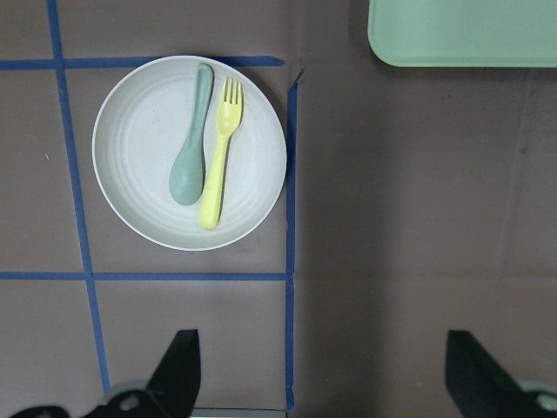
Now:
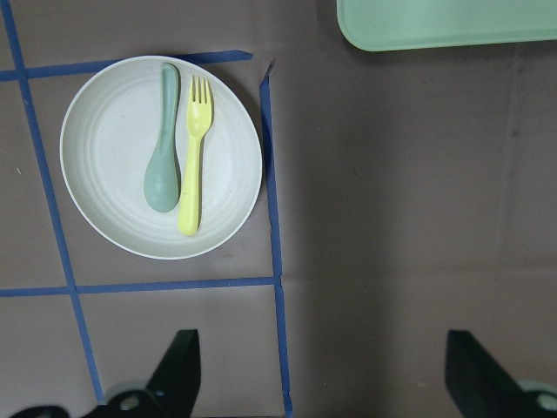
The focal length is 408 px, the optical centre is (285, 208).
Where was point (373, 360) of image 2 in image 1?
[375, 359]
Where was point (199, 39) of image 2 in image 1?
[235, 43]
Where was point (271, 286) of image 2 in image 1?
[283, 282]
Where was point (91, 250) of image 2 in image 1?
[111, 238]
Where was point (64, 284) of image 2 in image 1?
[81, 270]
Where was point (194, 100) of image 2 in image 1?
[225, 100]
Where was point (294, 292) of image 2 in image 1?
[305, 289]
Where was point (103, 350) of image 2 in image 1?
[113, 336]
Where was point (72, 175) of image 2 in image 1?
[101, 164]
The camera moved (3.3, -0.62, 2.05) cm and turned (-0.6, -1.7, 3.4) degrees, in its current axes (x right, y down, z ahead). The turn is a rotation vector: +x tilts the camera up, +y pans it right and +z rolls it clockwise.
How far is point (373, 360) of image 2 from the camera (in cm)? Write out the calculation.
Match in image 1: (375, 359)
Lens distortion: small
Corrected for the turn = (375, 359) rotated by (0.6, 1.7, -3.4) degrees = (396, 349)
Parallax in x = 396 - 373 = 23 px
Pixels from centre = 396 - 285 = 111 px
Depth = (focal length * move right - pixels from centre * move ahead) / parallax = (408 * 3.3 - 111 * 2.05) / 23 = (1346.4 - 227.55) / 23 = 1118.85 / 23 = 48.6 cm
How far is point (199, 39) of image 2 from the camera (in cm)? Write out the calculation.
Match in image 1: (235, 43)
Lens distortion: small
Corrected for the turn = (235, 43) rotated by (0.6, 1.7, -3.4) degrees = (237, 42)
Parallax in x = 237 - 199 = 38 px
Pixels from centre = 237 - 285 = -48 px
Depth = (focal length * move right - pixels from centre * move ahead) / parallax = (408 * 3.3 - (-48) * 2.05) / 38 = (1346.4 - (-98.4)) / 38 = 1444.8 / 38 = 38.0 cm
